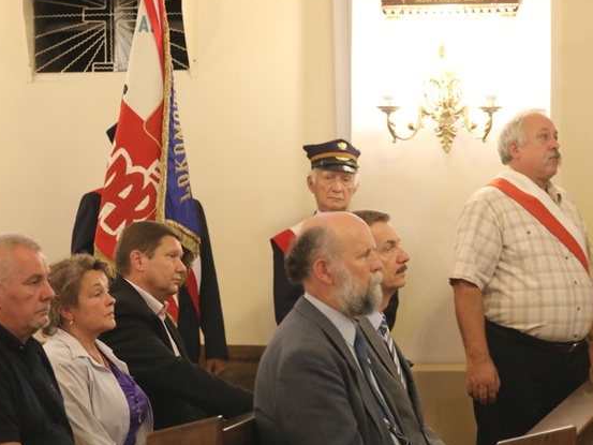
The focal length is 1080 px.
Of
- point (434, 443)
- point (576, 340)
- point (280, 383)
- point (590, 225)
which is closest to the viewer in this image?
point (280, 383)

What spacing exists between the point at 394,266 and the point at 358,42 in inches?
66.1

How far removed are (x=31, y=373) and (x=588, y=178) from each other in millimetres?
3353

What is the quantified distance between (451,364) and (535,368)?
75cm

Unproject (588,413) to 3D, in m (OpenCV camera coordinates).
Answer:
(0.93, 0.61, 3.42)

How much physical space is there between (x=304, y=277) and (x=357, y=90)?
91.1 inches

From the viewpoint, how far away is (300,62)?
5.56 metres

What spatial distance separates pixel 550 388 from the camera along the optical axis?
4425 mm

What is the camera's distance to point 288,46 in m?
5.56

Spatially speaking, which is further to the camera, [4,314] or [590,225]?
[590,225]

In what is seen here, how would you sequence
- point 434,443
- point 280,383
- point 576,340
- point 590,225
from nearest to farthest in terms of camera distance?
point 280,383 < point 434,443 < point 576,340 < point 590,225

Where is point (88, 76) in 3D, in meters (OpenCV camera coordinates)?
(-1.10, -0.77, 5.73)

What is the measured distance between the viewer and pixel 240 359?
18.2ft

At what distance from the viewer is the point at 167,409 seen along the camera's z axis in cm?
368

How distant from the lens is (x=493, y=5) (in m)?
5.08

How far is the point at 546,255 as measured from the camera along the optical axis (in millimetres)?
4460

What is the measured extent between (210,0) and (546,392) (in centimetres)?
264

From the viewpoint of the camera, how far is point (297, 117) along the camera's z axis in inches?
219

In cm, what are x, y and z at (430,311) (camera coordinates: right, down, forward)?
(64, 43, 517)

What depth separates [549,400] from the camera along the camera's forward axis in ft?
14.6

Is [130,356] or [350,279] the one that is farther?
[130,356]

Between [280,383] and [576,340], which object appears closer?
[280,383]

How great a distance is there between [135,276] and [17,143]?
2279 mm
